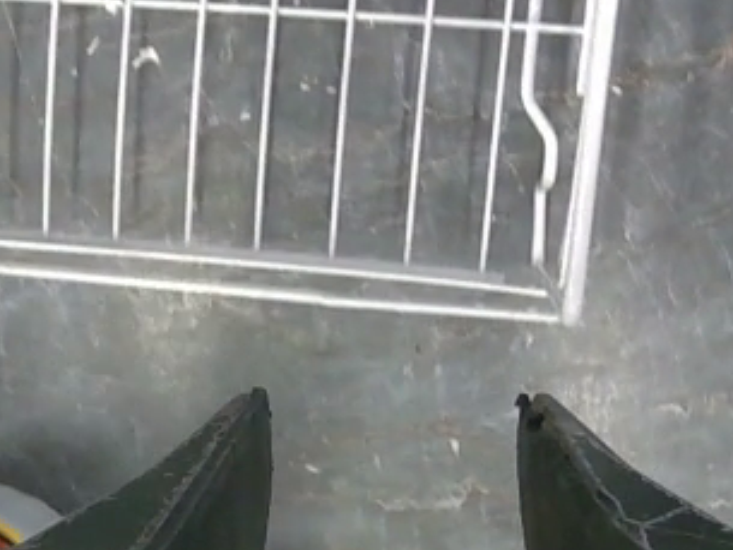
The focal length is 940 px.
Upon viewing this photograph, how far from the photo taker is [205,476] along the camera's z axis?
105mm

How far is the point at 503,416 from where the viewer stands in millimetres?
372

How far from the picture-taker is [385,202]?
14.63 inches

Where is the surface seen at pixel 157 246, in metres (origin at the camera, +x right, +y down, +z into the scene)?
(-0.085, -0.011, 0.387)

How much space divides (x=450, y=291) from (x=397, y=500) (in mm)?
89

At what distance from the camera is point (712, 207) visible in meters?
0.35

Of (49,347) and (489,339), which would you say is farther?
(49,347)

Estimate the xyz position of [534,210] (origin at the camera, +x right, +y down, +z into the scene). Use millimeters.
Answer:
(65, -25, 361)

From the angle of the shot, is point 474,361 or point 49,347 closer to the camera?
point 474,361

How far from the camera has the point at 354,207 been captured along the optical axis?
1.226 feet

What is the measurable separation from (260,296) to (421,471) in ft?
0.32

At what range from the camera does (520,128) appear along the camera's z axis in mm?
361

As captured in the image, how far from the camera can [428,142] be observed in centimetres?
36.7

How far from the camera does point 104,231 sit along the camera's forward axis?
39.0 centimetres

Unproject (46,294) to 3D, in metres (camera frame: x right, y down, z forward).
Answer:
(-0.133, 0.008, 0.396)

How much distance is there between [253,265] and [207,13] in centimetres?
10.1

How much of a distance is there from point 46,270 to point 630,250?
236 millimetres

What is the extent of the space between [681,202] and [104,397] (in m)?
0.25

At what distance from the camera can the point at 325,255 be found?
0.38m

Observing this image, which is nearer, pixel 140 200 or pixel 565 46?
pixel 565 46

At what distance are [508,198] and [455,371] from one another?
7.1 cm
